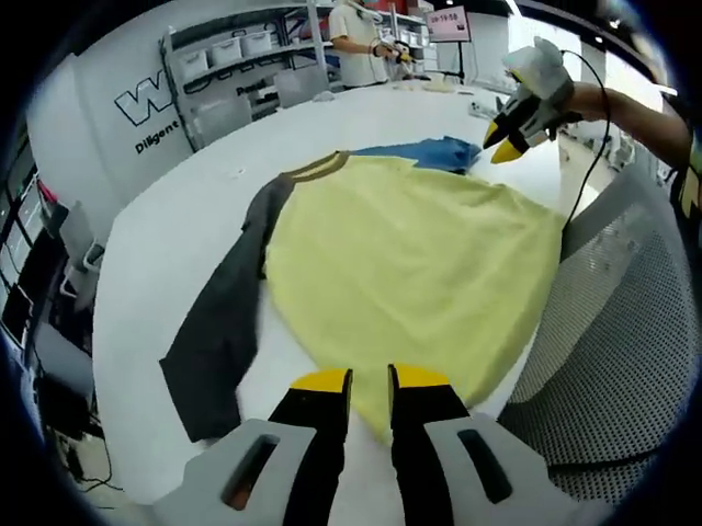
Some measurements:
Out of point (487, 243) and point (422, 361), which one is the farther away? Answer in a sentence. It would be point (487, 243).
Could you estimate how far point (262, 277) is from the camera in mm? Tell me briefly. 242 mm, roughly.
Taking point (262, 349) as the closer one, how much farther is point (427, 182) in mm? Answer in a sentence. That's about 127 mm.
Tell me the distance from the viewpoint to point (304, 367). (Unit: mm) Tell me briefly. 175 mm.
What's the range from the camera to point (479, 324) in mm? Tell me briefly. 176 mm from the camera.
